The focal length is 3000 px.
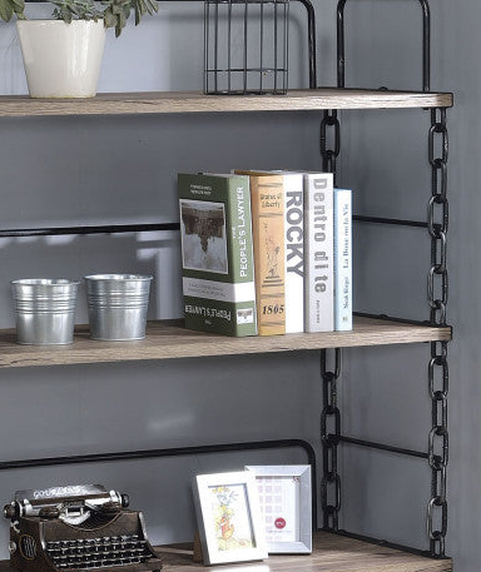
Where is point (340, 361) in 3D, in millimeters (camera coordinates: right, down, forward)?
(221, 167, 6660)

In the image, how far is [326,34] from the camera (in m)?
6.56

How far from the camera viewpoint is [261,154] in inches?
258

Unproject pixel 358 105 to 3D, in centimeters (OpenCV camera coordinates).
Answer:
(23, -34, 577)

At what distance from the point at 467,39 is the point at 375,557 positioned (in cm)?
107

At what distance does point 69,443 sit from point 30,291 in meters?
0.79

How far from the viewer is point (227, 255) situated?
579 centimetres

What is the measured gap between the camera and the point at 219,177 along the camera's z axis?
584 centimetres

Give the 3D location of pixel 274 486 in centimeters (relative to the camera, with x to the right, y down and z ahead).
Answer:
(7, 41, 620)

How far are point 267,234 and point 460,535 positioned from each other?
0.79 metres

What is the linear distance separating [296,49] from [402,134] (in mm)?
388

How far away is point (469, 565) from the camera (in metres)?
6.10

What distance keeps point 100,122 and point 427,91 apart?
72 cm

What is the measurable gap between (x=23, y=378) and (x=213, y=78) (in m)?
0.78

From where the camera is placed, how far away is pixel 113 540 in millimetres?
5845

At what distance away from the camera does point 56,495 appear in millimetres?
5824

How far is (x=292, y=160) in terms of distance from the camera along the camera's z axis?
21.6ft

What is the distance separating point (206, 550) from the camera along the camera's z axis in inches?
236
